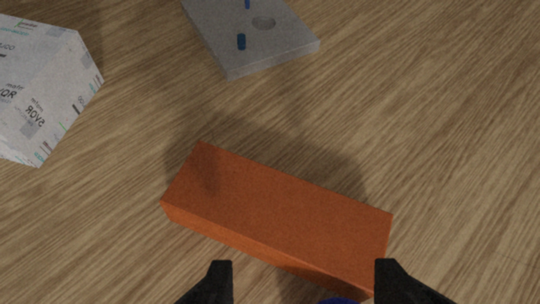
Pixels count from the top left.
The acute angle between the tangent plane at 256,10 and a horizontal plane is 0 deg.
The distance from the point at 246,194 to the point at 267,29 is 173 millimetres.
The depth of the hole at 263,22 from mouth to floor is 5 millimetres.
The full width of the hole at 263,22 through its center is 21 millimetres.
